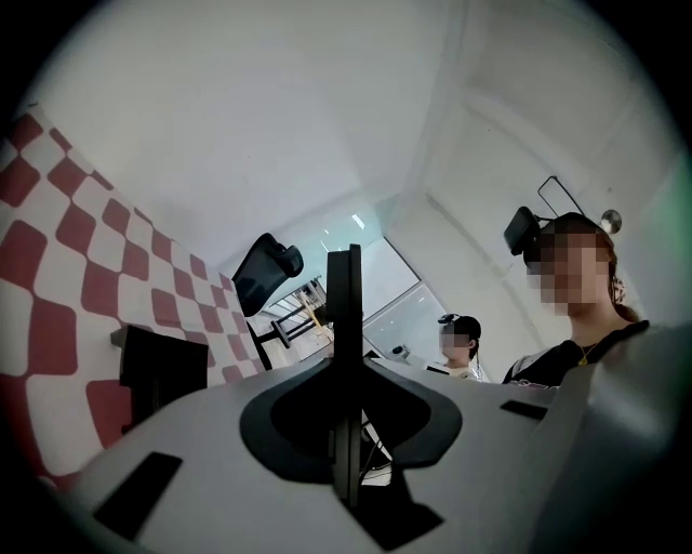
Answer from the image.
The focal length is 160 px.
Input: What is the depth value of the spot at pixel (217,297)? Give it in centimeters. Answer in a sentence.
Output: The spot at pixel (217,297) has a depth from the camera of 44.2 centimeters.
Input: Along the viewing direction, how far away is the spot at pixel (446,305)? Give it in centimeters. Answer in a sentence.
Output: The distance from the camera to the spot at pixel (446,305) is 234.1 centimeters.
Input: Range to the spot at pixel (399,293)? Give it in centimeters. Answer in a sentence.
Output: The camera sees the spot at pixel (399,293) at a depth of 254.6 centimeters.
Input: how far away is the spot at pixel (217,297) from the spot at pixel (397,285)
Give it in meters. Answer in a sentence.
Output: distance from the spot at pixel (397,285) to the spot at pixel (217,297) is roughly 2.463 meters
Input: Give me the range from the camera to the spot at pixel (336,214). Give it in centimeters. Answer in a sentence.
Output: The distance from the camera to the spot at pixel (336,214) is 162.0 centimeters.
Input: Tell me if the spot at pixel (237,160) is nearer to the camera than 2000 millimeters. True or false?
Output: True.
